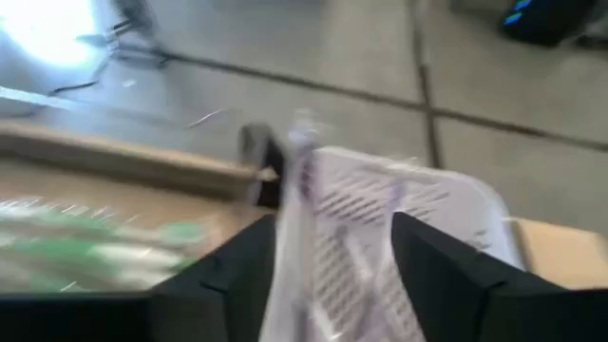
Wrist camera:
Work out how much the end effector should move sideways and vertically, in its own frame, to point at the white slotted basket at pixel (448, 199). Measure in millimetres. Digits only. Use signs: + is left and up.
[-84, -37]

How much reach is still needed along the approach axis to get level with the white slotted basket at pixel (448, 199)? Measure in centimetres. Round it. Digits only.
9

